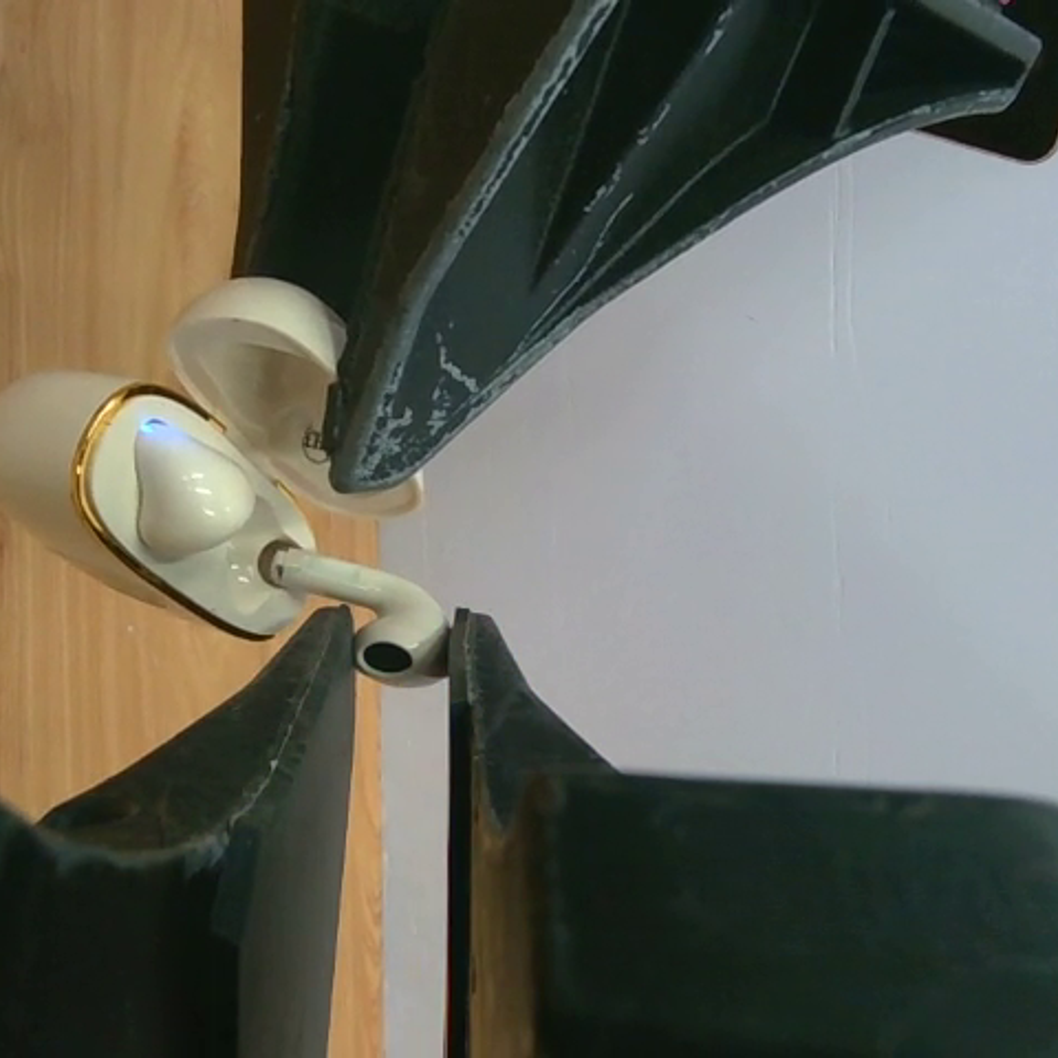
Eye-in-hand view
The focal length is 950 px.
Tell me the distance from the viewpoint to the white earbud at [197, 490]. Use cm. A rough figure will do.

about 12 cm

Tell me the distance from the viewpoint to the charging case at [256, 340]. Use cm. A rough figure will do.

about 12 cm

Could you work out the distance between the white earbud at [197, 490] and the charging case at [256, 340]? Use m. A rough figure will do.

about 0.02 m

